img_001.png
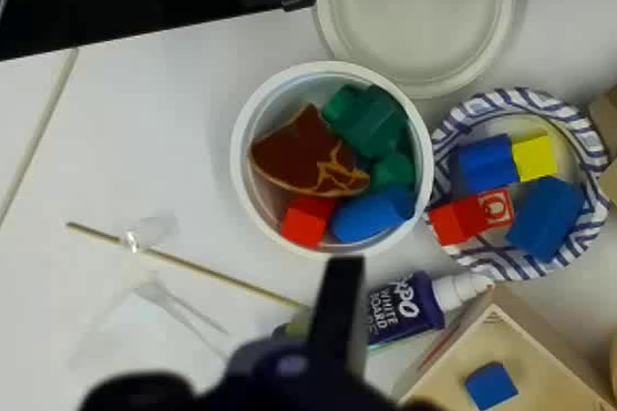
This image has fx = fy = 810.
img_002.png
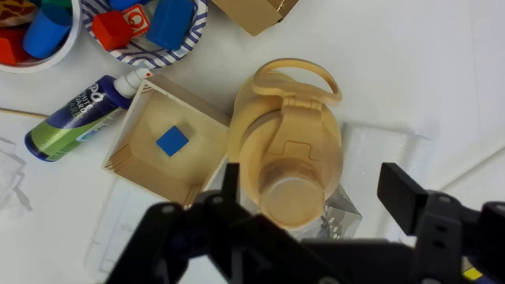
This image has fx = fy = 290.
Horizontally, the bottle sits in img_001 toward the right.
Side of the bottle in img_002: left.
